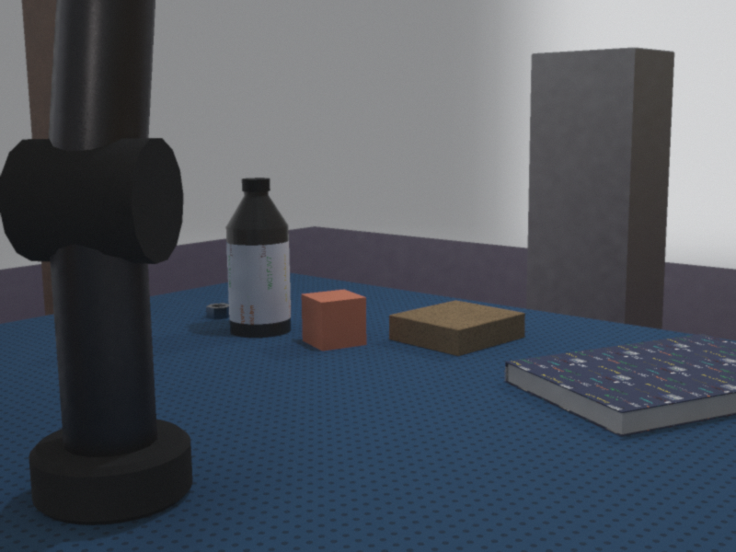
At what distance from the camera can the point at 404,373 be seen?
2.710 feet

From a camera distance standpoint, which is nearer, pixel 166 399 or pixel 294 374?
pixel 166 399

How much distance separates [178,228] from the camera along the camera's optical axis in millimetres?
560

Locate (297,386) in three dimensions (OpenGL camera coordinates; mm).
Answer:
(-61, -96, -790)

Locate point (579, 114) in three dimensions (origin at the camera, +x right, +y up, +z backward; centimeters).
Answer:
(64.5, 49.3, -278.2)

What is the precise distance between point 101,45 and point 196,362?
414mm

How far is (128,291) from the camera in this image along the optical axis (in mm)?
529

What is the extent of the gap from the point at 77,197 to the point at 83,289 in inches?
2.13

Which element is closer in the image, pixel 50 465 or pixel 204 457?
pixel 50 465

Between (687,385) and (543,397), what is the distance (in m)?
0.113

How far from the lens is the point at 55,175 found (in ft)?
1.655

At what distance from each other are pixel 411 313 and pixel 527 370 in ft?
0.692

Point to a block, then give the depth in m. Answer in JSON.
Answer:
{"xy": [334, 319], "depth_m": 0.910}

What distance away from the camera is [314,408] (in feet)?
2.396

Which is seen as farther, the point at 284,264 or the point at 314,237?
the point at 314,237

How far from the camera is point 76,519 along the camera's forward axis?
522 millimetres

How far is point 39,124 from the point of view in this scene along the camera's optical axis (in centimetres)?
240.5

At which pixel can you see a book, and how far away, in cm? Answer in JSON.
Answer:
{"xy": [636, 383], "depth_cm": 72.6}

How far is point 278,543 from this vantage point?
50.1 centimetres
